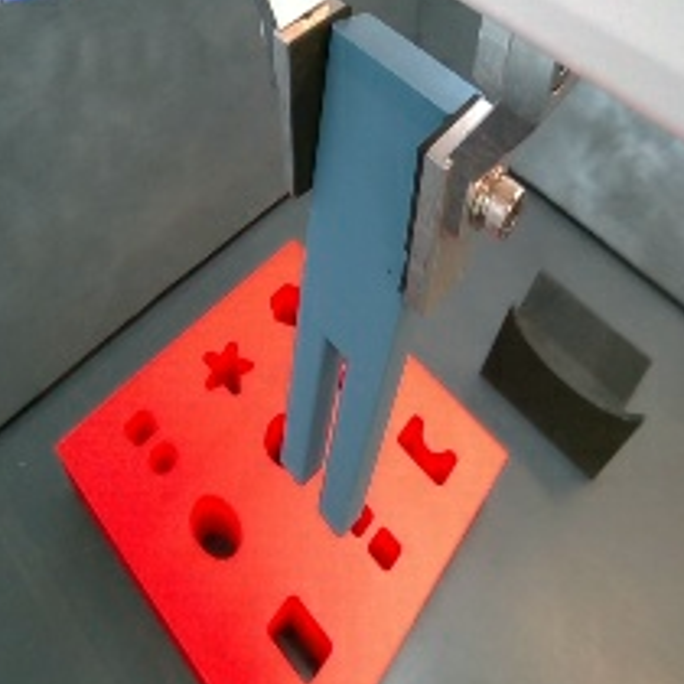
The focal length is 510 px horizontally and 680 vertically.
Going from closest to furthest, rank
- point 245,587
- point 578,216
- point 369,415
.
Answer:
point 369,415, point 245,587, point 578,216

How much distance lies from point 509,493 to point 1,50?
478 millimetres

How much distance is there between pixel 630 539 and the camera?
0.428 metres

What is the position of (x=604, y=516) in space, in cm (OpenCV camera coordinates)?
(22.1, 11.0, 43.4)

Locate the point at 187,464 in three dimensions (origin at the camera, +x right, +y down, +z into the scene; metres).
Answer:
(-0.105, 0.062, 0.347)

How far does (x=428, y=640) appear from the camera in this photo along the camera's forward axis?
367 mm

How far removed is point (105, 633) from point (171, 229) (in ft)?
0.845

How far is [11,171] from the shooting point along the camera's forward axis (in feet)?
1.248

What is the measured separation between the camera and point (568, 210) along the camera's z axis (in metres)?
0.611

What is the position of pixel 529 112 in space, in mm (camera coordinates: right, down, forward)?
(36, -33, 96)

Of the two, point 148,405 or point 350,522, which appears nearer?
point 350,522

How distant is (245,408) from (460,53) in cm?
48.9

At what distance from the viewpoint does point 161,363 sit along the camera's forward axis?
381 millimetres

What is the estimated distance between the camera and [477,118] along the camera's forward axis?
110mm

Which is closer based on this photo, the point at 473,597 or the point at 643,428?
the point at 473,597

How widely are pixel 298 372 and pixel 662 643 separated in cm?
36.4

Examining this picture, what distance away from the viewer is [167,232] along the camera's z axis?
1.524 feet

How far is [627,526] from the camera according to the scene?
0.432 m

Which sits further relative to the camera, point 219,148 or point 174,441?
point 219,148

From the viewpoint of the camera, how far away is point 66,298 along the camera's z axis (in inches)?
16.14

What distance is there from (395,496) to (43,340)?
29.0 centimetres

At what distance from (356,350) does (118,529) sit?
0.230 metres

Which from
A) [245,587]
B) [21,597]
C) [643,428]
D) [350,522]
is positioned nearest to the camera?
[350,522]
